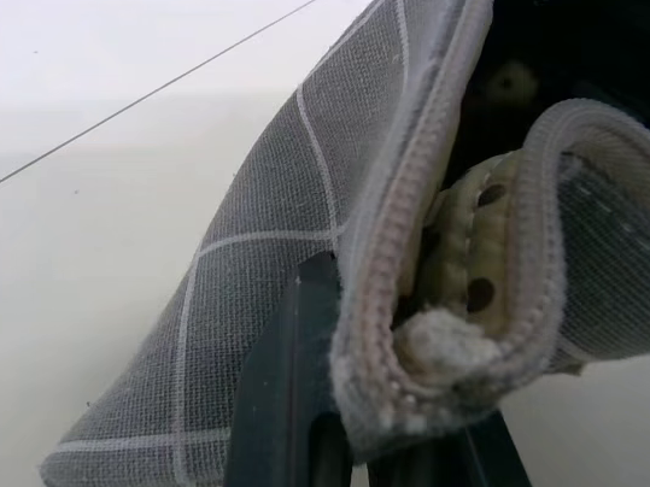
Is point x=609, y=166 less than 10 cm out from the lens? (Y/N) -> Y
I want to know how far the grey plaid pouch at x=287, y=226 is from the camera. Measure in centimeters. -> That's 10.1 cm.
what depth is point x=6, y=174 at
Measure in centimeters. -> I'd estimate 21.0 cm.
